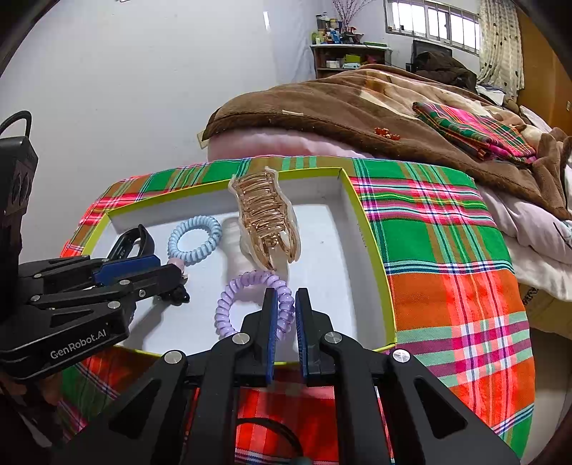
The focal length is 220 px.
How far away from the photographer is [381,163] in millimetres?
233

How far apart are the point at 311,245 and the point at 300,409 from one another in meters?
0.12

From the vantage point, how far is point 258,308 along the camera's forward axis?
14.1cm

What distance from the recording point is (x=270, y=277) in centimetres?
14.6

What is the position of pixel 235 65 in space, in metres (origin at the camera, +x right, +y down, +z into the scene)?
(-0.293, -1.040, 0.985)

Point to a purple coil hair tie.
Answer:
[221,308]

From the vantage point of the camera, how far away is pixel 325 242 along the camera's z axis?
17.0cm

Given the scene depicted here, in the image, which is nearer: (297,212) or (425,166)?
(297,212)

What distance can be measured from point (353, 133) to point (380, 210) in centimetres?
20.4

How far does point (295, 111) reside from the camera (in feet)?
1.16

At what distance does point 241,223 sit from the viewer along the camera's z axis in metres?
0.13

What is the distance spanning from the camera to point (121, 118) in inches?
24.21

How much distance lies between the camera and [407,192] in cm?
19.7

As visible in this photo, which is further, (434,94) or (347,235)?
(434,94)

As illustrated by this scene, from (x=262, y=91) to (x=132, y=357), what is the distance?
0.55 metres

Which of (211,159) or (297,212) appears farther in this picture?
(211,159)

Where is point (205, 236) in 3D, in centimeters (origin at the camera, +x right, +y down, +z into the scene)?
(-7.2, -0.3, 19.2)

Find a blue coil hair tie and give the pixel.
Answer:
(195, 258)

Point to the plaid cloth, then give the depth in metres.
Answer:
[447, 233], 0.158 metres

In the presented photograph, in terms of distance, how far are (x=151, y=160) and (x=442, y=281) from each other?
1.08m
